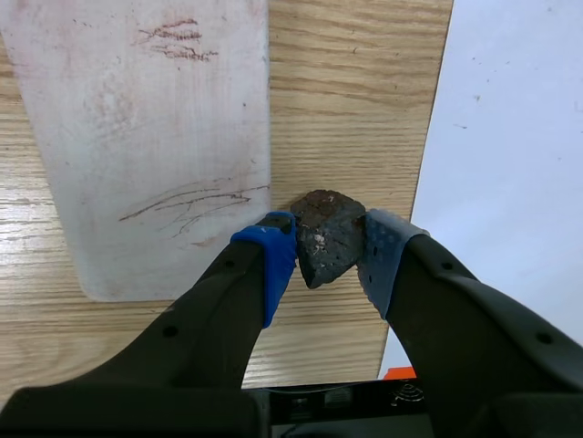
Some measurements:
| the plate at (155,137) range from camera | 9 centimeters |
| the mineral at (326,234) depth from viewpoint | 12 centimeters |
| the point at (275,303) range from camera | 12 centimeters |
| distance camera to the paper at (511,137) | 12 centimeters |
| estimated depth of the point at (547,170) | 12 centimeters |
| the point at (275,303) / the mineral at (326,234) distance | 3 centimeters |
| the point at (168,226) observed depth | 10 centimeters |
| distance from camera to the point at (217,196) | 10 centimeters |
